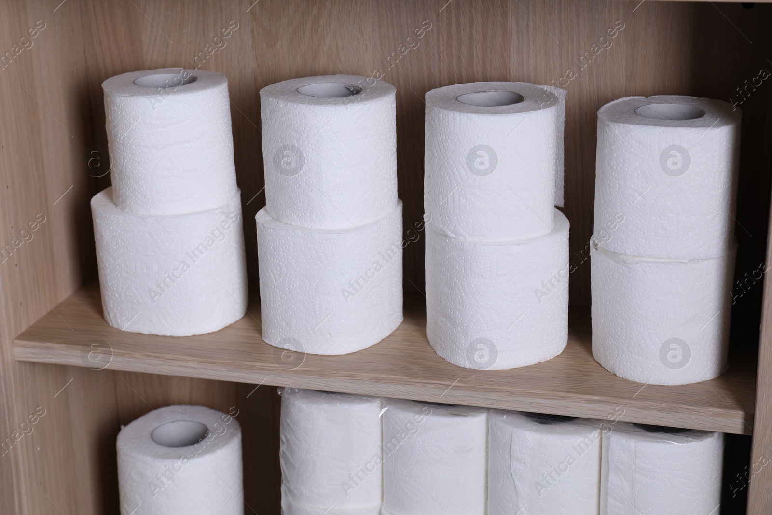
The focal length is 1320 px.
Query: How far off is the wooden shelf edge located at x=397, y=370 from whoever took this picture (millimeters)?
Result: Estimated at 998 millimeters.
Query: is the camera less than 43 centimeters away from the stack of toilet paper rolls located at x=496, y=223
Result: No.
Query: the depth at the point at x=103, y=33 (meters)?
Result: Maybe 1.124 meters.
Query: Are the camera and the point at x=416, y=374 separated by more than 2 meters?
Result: No.
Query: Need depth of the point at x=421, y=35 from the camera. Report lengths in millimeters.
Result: It's about 1063 millimeters away.
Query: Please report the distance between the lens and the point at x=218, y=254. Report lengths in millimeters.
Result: Around 1041 millimeters.
